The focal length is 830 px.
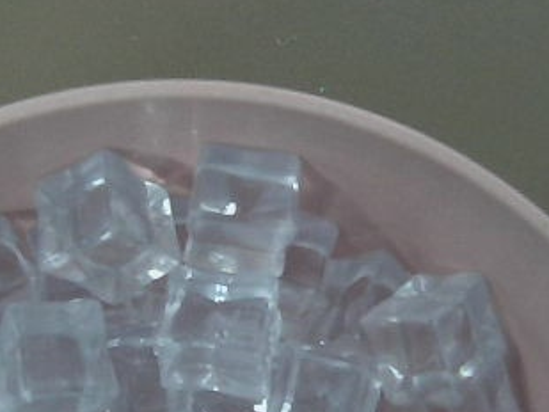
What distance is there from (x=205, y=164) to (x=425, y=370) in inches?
2.74

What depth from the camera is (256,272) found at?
18.5 cm

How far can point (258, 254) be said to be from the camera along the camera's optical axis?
0.183 m

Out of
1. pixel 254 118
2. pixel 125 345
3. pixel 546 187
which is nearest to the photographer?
pixel 254 118

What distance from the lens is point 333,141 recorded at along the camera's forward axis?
0.167m

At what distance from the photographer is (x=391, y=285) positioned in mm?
194

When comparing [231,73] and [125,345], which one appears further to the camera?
[231,73]

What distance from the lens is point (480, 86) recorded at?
0.868 feet

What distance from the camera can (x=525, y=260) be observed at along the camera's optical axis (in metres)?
0.174

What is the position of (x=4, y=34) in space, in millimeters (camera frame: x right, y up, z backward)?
(-83, 53, -260)

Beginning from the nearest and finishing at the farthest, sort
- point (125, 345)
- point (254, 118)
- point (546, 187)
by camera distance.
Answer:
point (254, 118) < point (125, 345) < point (546, 187)

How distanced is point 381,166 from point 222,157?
3.3 centimetres

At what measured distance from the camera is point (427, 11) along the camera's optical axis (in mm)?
268

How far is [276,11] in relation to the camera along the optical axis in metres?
0.266

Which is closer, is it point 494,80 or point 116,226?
point 116,226

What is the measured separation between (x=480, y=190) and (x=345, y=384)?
0.058 metres

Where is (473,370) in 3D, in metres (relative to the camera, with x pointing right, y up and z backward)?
(0.046, -0.038, -0.190)

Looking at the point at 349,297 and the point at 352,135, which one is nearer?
the point at 352,135

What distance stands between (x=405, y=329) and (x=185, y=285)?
5.1cm

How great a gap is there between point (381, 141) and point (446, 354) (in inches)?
2.25

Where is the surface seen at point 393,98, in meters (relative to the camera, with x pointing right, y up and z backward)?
(0.038, 0.034, -0.263)

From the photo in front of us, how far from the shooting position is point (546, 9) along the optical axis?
0.885ft

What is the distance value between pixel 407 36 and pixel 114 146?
132mm
